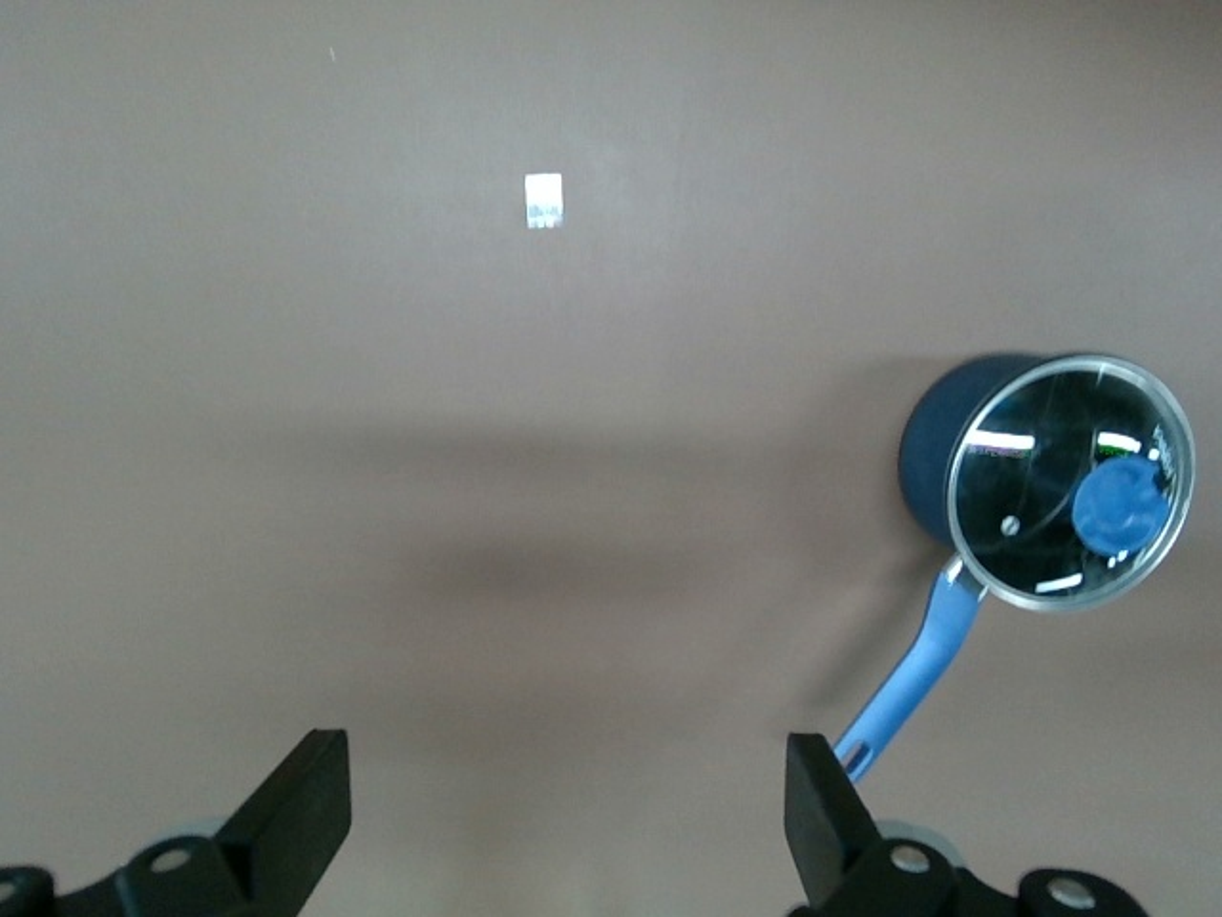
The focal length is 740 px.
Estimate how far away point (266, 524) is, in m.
0.536
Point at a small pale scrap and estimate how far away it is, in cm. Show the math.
Position in the image: (545, 195)
Opposite edges: (544, 174), (544, 228)
Apparent span = 228 − 174 = 54 px
Actual span ≈ 3.5 cm
Depth = focal length × actual span ÷ apparent span = 740 × 3.5 ÷ 54 = 48.0 cm
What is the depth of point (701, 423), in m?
0.544
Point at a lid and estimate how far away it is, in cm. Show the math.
Position in the image: (1072, 472)
Opposite edges: (978, 577), (1166, 389)
Apparent span = √((1166 − 978)² + (577 − 389)²) = 266 px
Actual span ≈ 17.2 cm
Depth = focal length × actual span ÷ apparent span = 740 × 17.2 ÷ 266 = 47.8 cm
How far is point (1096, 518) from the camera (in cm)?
44.4
